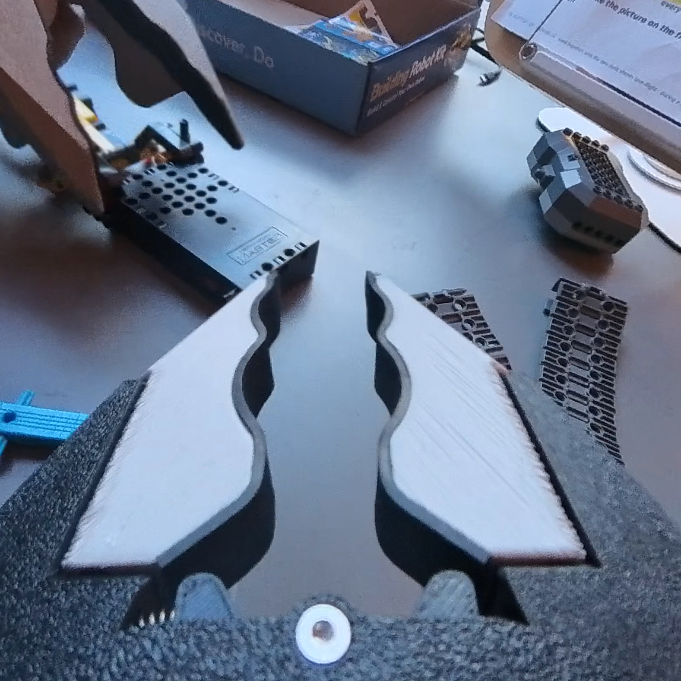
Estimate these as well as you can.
Q: Estimate the camera's range to pixel (271, 97).
A) 0.108 m
B) 0.207 m
C) 0.397 m
A: C
Q: Depth estimate for pixel (199, 535), please.
A) 0.092 m
B) 0.129 m
C) 0.065 m
D) 0.047 m
A: C
Q: If I'm looking through this camera, how far away is pixel (31, 378)?
A) 0.276 m
B) 0.197 m
C) 0.141 m
D) 0.100 m
A: B
Q: Guess how far pixel (142, 260) is from the lens.
A) 0.252 m
B) 0.054 m
C) 0.116 m
A: A
Q: Find the depth of pixel (512, 110).
A) 0.830 m
B) 1.465 m
C) 0.266 m
D) 0.470 m
A: D
